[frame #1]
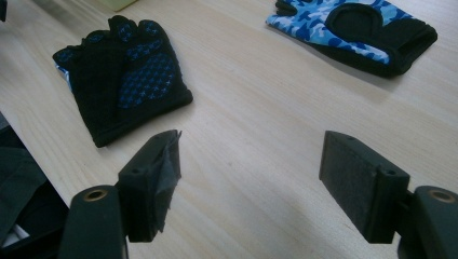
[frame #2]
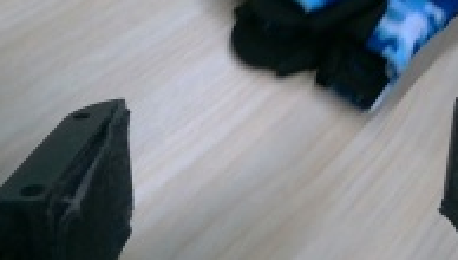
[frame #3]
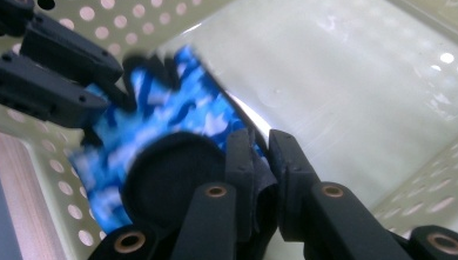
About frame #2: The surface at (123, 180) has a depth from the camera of 9.3 cm.
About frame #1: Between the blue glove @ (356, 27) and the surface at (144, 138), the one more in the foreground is the surface at (144, 138).
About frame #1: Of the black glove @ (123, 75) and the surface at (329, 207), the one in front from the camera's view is the surface at (329, 207).
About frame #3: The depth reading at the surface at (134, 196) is 9.5 cm.
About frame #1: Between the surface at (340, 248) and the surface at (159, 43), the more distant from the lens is the surface at (159, 43).
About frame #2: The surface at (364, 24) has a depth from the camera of 15.0 cm.
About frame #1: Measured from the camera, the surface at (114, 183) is 14.4 cm away.
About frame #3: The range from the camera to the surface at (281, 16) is 21.2 cm.
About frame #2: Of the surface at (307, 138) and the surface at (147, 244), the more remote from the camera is the surface at (307, 138).
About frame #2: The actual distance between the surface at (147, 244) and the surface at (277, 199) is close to 3.6 cm.
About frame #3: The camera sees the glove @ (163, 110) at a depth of 11.1 cm.
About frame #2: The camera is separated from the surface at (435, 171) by 15.4 cm.
